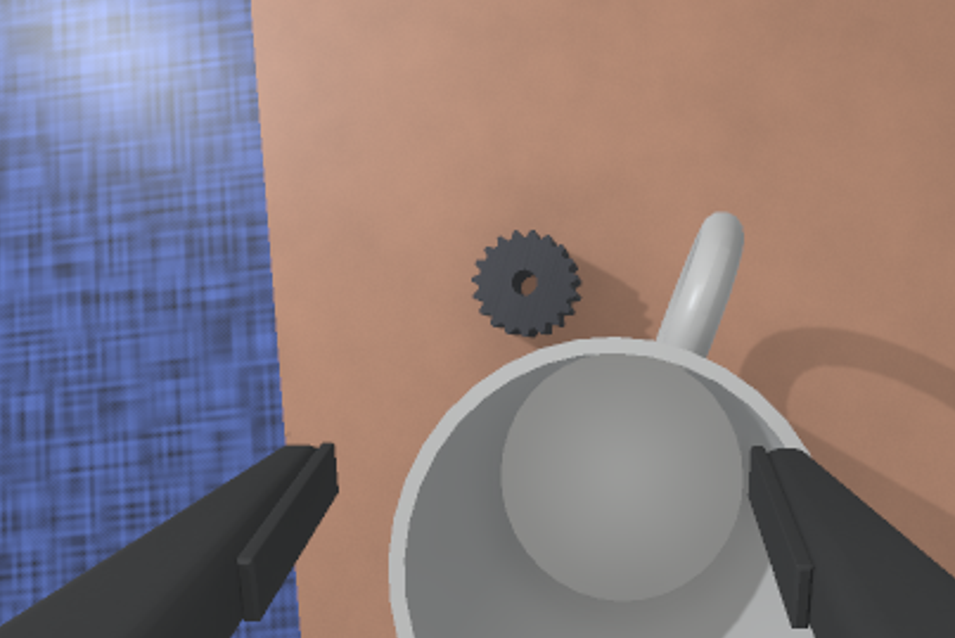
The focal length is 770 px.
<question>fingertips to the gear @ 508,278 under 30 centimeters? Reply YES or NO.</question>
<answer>YES</answer>
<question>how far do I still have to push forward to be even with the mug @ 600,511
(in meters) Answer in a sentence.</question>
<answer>Depth-wise, along the approach, the mug @ 600,511 lies in front of the fingers by 0.101 meters.</answer>
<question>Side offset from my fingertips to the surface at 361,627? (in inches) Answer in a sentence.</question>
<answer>The TCP must translate sideways to align with the surface at 361,627, by 2.6 inches to the left.</answer>
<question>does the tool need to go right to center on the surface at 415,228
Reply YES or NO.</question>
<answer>NO</answer>
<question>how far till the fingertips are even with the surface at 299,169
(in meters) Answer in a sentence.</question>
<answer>The approach-axis offset between the TCP and the surface at 299,169 is 0.149 meters.</answer>
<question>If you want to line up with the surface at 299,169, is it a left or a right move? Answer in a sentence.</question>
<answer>The surface at 299,169 is positioned to the gripper's left.</answer>
